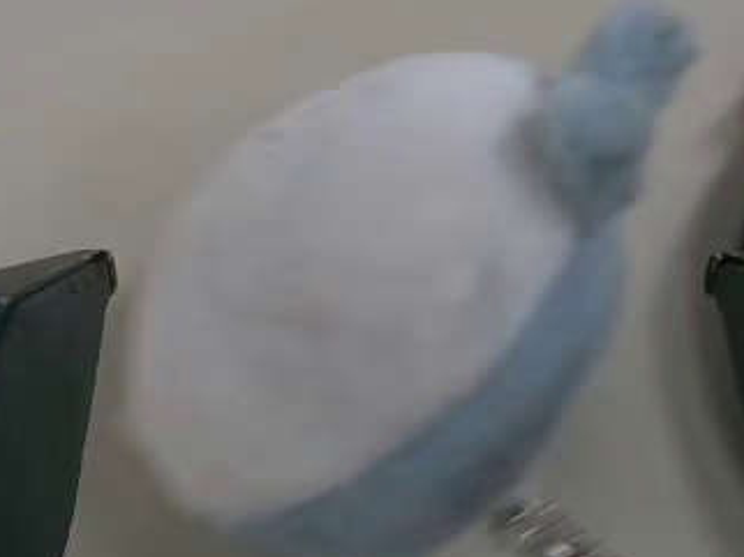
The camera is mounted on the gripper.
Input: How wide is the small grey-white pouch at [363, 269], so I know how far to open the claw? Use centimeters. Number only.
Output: 6.5
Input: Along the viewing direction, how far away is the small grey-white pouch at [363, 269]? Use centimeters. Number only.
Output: 12.5
